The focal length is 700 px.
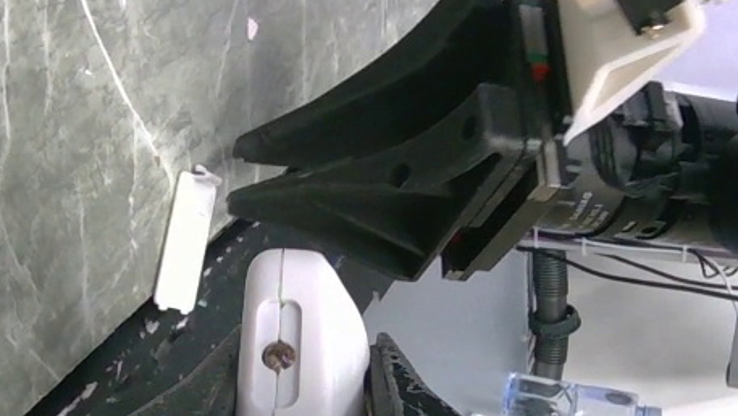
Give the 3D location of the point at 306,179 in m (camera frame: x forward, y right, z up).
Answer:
(0.252, -0.023, 0.010)

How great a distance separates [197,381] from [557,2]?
168 millimetres

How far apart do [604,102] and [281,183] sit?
115 millimetres

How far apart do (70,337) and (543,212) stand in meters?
0.167

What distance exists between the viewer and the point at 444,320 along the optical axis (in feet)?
2.008

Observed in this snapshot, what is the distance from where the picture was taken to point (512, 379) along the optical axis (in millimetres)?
882

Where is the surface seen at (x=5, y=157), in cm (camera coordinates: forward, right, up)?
(21.2, -11.2, 1.6)

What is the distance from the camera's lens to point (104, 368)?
0.253 m

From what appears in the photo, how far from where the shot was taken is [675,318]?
3.385 feet

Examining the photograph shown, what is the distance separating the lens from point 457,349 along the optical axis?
0.655 meters

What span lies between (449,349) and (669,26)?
48.7cm

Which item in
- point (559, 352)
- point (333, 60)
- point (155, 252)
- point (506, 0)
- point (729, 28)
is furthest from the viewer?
point (559, 352)

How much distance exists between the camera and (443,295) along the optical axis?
0.601 metres

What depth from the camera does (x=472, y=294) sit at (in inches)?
26.97

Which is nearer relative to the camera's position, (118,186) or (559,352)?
(118,186)

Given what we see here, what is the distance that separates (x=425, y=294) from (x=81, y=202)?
0.358 m

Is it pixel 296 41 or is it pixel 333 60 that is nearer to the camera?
pixel 296 41

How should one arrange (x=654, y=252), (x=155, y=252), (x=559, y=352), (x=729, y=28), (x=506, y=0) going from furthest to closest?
1. (x=559, y=352)
2. (x=654, y=252)
3. (x=729, y=28)
4. (x=155, y=252)
5. (x=506, y=0)

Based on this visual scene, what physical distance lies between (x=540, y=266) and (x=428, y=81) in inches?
28.83

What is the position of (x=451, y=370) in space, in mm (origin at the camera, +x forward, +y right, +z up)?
(647, 77, -152)

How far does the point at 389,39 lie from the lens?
468 millimetres

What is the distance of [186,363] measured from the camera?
29.5cm
